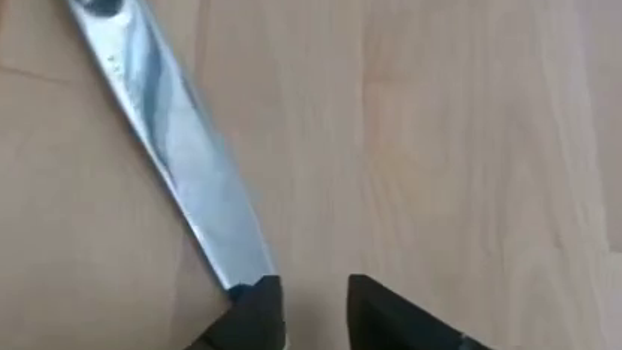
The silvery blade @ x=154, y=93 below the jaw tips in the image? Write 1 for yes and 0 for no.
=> 0
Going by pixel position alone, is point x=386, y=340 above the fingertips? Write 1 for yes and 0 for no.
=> 0
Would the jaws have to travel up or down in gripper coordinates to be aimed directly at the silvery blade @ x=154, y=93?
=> up
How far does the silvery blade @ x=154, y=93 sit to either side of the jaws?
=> 0.037 m to the left
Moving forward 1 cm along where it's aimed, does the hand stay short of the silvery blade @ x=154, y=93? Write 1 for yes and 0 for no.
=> 1
